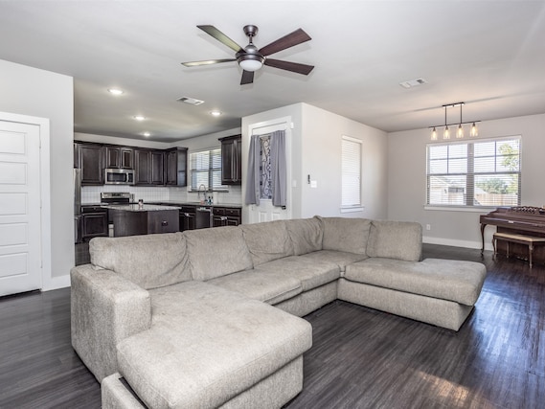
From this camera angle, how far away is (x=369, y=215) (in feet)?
23.3

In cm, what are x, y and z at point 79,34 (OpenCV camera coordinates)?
(-180, -160, 294)

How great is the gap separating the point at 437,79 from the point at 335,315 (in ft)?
10.7

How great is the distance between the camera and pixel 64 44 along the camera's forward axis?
3144mm

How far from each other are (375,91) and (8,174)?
15.8ft

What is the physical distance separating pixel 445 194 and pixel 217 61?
20.1 ft

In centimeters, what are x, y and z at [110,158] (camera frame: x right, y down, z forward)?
(-408, -116, 789)

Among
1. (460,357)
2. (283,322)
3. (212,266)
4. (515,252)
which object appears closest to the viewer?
(283,322)

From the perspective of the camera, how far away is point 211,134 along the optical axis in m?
8.10

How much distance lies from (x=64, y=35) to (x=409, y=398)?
4063 millimetres

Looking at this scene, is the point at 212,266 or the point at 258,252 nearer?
the point at 212,266

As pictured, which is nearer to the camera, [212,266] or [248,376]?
[248,376]

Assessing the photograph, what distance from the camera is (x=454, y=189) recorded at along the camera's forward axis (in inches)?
268

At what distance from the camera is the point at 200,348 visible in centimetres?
148

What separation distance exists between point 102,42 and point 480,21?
3.49 m

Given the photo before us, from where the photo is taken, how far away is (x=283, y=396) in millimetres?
1713

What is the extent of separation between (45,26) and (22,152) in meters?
1.55

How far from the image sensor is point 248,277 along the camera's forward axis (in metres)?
2.74

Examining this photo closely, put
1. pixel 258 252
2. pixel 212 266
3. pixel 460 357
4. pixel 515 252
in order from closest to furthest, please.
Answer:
pixel 460 357 < pixel 212 266 < pixel 258 252 < pixel 515 252

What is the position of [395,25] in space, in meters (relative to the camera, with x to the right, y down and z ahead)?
(1.08, -1.58, 2.73)

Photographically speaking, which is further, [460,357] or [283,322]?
[460,357]

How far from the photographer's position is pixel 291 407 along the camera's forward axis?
1.75 m

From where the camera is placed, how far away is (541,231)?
4756mm
